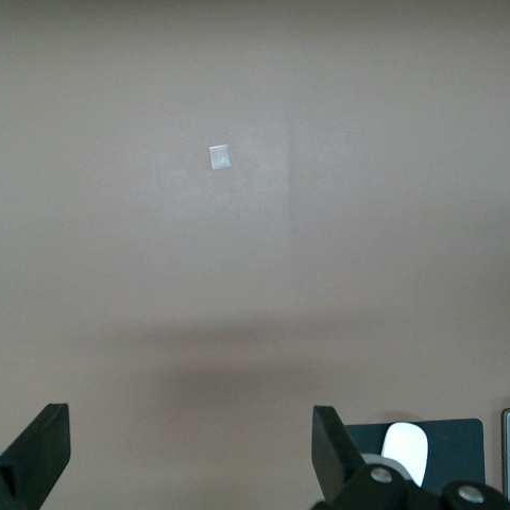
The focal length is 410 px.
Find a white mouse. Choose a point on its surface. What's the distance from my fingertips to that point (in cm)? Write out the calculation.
Where the fingertips would meet: pixel (192, 415), depth ≈ 16.4 cm
White mouse: pixel (404, 445), depth ≈ 55.5 cm
Forward = object depth - fingertip depth = 55.5 - 16.4 = 39.1 cm
Right of the fingertips ≈ 26.4 cm
Down from the fingertips ≈ 19.1 cm
Total distance = √(forward² + right² + down²) = √(39.1² + 26.4² + 19.1²) = 50.9 cm
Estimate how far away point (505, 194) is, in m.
0.537
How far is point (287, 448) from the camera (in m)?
0.576
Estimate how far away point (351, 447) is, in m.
0.118
